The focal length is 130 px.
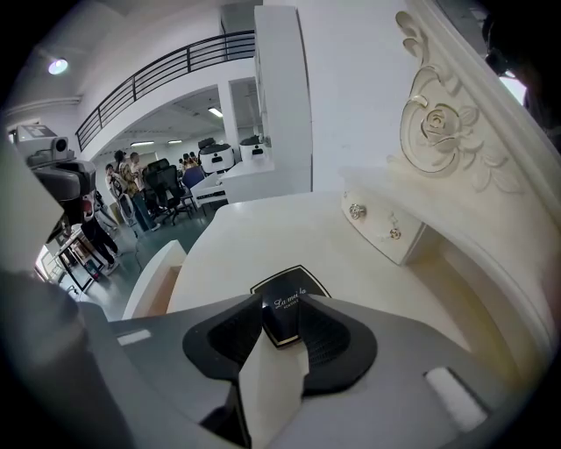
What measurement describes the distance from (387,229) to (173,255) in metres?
0.45

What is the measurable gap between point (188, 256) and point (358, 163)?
51.0cm

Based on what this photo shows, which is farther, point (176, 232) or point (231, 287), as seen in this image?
point (176, 232)

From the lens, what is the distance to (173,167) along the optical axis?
5.546 feet

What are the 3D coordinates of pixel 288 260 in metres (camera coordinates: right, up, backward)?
(0.012, -0.047, -0.180)

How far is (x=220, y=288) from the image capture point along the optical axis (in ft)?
0.50

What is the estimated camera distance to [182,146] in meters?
3.75

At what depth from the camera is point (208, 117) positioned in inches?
122.24

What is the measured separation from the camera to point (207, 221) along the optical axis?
1896 mm

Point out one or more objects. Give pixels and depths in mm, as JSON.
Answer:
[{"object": "black makeup case", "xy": [281, 302], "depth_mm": 108}]

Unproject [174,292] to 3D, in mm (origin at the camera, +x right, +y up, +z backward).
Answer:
(-148, -93, -146)

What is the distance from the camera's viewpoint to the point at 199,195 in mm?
831

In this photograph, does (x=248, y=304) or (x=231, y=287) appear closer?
(x=248, y=304)

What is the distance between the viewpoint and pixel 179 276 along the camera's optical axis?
16.9 cm

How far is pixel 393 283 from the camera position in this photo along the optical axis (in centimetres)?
12.2

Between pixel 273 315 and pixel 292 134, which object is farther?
pixel 292 134

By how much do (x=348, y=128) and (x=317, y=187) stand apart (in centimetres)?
44.4

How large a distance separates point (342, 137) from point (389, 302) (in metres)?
0.53
